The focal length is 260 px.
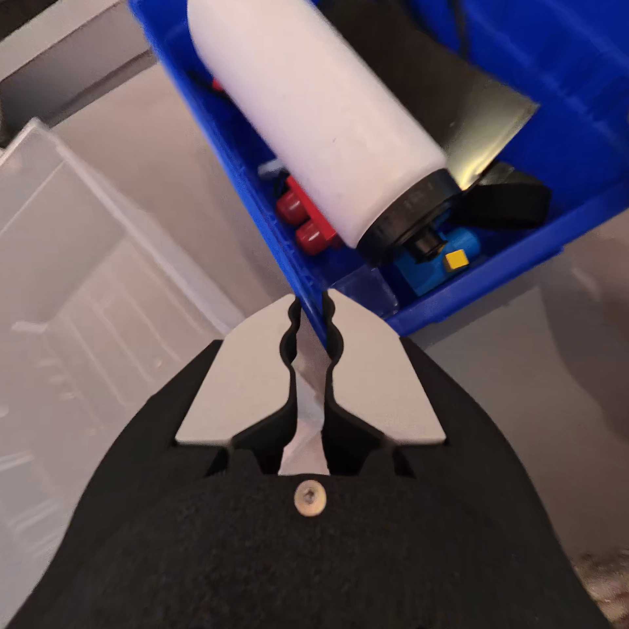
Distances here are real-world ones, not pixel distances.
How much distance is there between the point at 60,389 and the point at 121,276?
13.4 cm

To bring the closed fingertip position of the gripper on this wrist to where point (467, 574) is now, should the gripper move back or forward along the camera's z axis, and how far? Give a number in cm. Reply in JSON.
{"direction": "back", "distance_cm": 10.3}

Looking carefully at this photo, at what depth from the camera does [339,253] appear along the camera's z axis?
22.2cm

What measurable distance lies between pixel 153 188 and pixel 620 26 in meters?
0.36

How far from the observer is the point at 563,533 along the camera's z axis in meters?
0.18

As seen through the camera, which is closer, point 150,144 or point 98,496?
point 98,496

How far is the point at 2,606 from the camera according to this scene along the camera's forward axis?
257mm

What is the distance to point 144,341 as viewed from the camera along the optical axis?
26.5 centimetres

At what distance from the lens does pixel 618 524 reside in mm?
179

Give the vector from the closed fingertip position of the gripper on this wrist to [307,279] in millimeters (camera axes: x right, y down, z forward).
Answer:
(-3, -11, 15)

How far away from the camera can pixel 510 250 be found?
15.4 centimetres

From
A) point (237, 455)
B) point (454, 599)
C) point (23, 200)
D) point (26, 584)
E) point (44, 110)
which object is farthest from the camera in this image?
point (44, 110)

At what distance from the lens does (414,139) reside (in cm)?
12.6

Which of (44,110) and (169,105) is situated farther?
(44,110)

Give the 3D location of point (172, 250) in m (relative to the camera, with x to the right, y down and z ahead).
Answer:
(-0.147, -0.067, 0.274)

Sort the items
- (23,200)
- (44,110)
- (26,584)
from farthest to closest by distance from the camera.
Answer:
1. (44,110)
2. (26,584)
3. (23,200)

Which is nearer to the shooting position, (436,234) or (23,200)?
(436,234)

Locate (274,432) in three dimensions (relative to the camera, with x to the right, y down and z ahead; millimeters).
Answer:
(-10, 31, 69)

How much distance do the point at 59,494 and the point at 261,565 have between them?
358 mm

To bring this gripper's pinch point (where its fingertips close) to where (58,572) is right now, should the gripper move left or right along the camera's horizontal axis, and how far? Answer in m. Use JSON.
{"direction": "left", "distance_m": 0.041}

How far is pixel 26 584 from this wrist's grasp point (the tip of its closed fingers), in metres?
0.40

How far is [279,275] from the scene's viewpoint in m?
0.25

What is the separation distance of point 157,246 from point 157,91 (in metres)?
0.19

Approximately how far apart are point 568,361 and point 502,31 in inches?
9.05

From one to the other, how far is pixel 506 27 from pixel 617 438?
285 mm

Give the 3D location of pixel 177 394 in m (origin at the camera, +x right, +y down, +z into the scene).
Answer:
(-0.038, 0.022, 0.074)

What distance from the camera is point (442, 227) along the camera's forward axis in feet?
0.65
